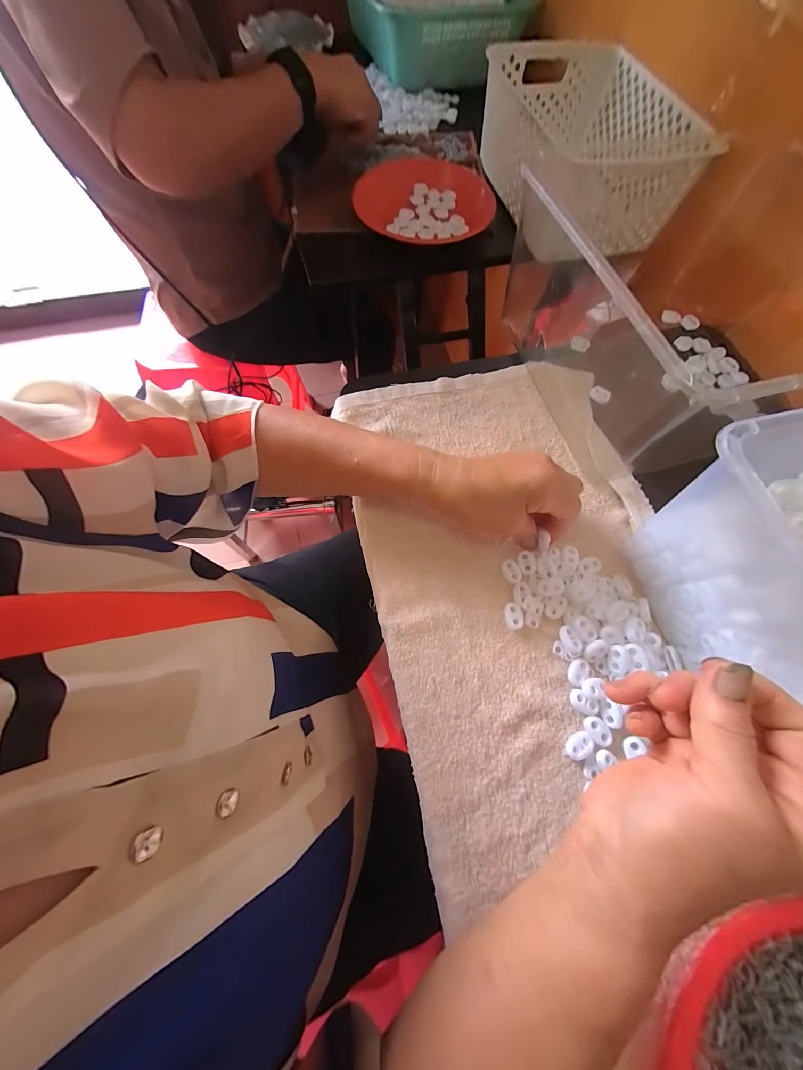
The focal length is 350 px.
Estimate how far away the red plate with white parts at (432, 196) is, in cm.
51.6
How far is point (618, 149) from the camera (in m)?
0.458
